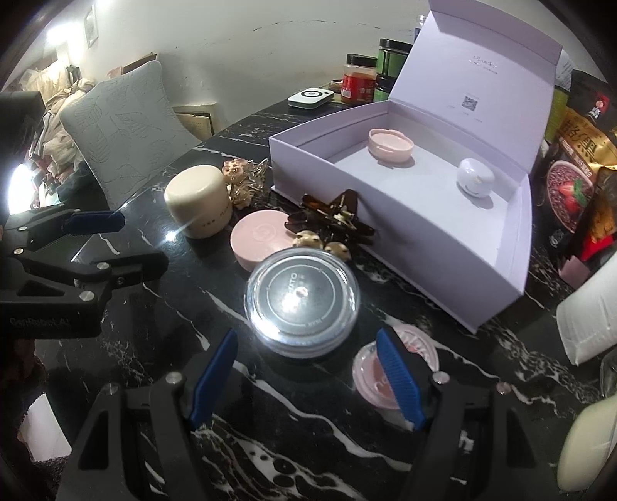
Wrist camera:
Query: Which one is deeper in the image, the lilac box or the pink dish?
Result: pink dish
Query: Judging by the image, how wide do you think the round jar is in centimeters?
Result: 6.5
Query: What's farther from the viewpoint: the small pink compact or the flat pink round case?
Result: flat pink round case
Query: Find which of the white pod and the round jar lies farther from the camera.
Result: white pod
